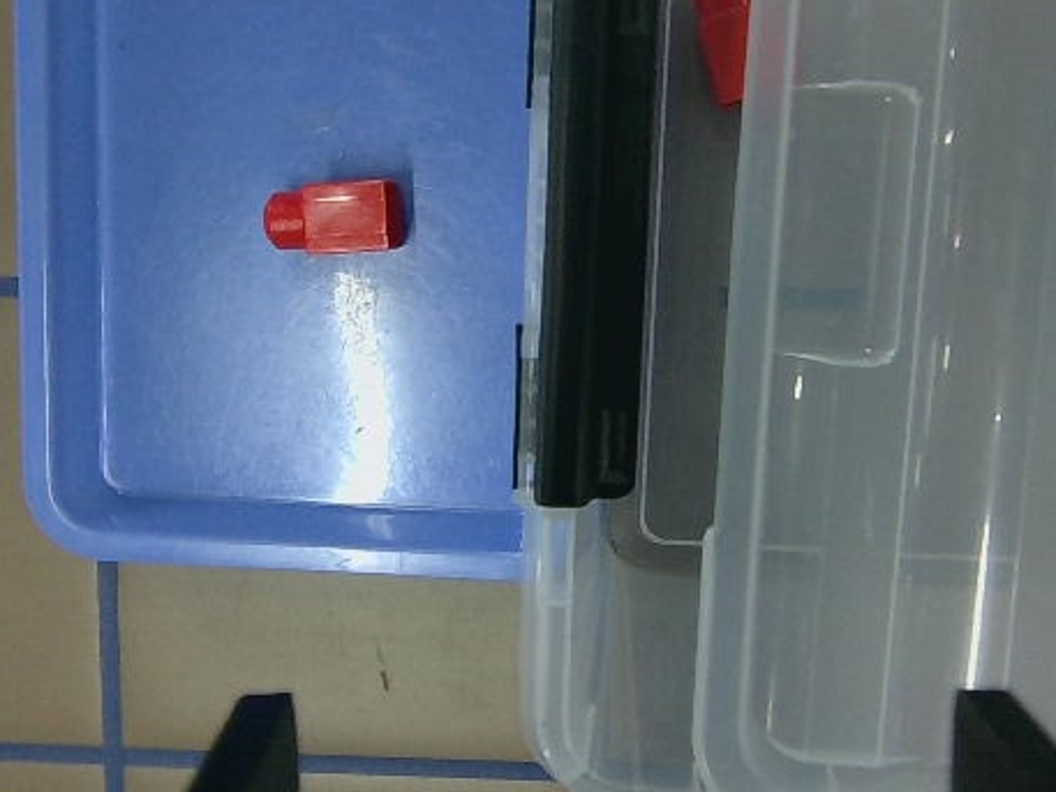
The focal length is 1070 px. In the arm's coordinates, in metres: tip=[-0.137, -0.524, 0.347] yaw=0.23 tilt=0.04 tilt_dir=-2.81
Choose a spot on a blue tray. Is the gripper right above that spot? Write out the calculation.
Blue tray: at (269, 5)
Where the gripper would land: (614, 438)
Error right in the image ≈ -0.154 m
Error up in the image ≈ 0.164 m
Image right, in the arm's axes = (cos(yaw), sin(yaw)) = (cos(0.23), sin(0.23)) = (0.974, 0.228)
Image up, in the arm's axes = (-sin(yaw), cos(yaw)) = (-0.228, 0.974)
Move = error right × image right + error up × image up = -0.154 × (0.974, 0.228) + 0.164 × (-0.228, 0.974) = (-0.187, 0.125) m
New position = tip + move = (-0.137, -0.524) + (-0.187, 0.125) = (-0.324, -0.399) m
Length of the move = √((-0.187)² + 0.125²) = 0.225 m
Lined up (within 0.02 m)? 0.225 ≥ 0.02, so no
